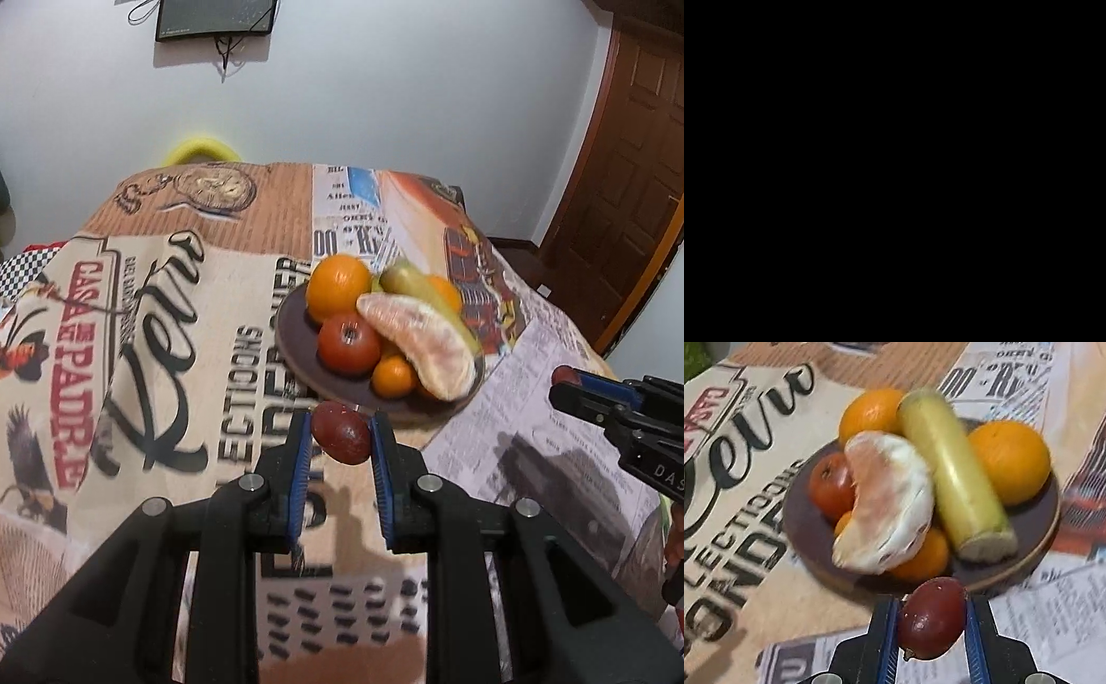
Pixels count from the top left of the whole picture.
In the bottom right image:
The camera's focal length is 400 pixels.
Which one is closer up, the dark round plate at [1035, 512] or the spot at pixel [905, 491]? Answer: It looks like the spot at pixel [905, 491] is nearer.
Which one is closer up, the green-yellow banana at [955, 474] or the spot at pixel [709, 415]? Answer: It looks like the green-yellow banana at [955, 474] is nearer.
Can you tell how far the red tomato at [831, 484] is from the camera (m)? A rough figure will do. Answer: The camera is 0.25 m from the red tomato at [831, 484].
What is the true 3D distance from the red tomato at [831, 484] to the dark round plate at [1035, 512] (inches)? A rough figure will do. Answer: ~5 in
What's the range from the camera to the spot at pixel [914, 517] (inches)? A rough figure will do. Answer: 8 in.
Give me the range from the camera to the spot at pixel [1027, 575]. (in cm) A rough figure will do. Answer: The spot at pixel [1027, 575] sits about 22 cm away.
